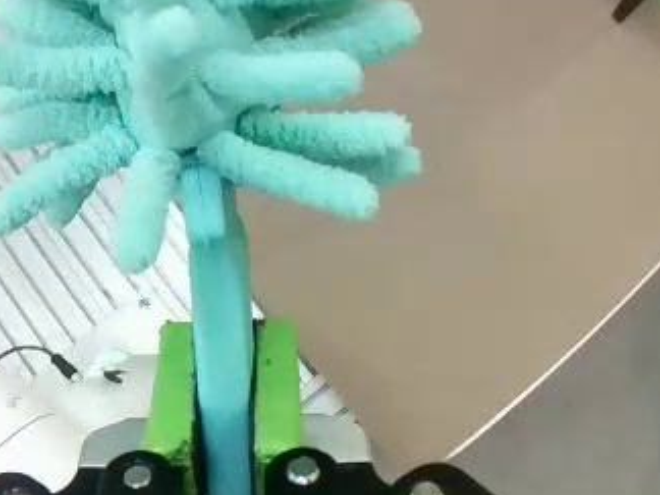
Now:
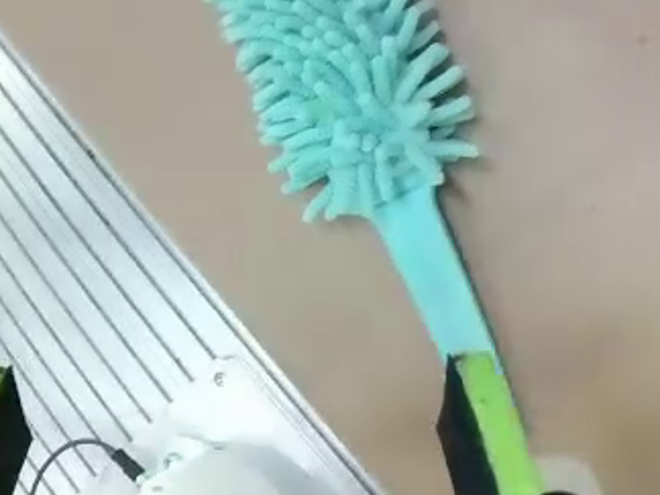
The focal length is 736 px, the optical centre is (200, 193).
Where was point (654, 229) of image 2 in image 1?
[477, 177]
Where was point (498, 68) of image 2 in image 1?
[387, 75]
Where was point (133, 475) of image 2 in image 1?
[68, 374]
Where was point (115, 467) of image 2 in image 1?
[54, 368]
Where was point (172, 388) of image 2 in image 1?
[96, 313]
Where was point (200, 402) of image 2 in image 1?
[127, 322]
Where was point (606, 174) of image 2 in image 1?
[448, 143]
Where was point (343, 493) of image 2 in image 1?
hidden
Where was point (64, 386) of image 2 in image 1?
out of view
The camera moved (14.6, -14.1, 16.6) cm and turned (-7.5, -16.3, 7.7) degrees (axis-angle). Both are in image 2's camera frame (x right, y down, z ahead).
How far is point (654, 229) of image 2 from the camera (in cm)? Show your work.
Match in image 1: (477, 177)
Lens distortion: too large to triangulate
Estimated depth ≈ 31.5 cm
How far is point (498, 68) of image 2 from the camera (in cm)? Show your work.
Match in image 1: (387, 75)
Lens distortion: too large to triangulate
Estimated depth ≈ 35.5 cm
